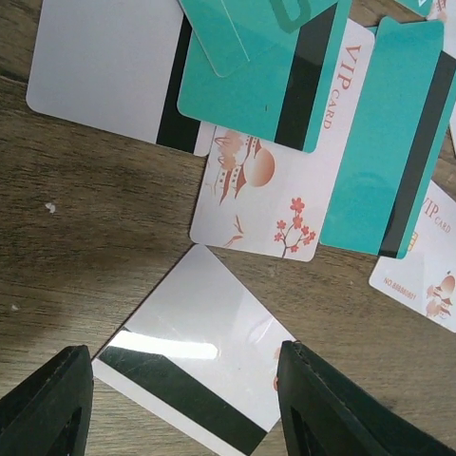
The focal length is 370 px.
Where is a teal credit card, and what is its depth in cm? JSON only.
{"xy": [412, 80], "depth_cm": 14.5}
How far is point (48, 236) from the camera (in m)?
0.10
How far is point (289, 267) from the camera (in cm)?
14.1
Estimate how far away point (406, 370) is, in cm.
18.8
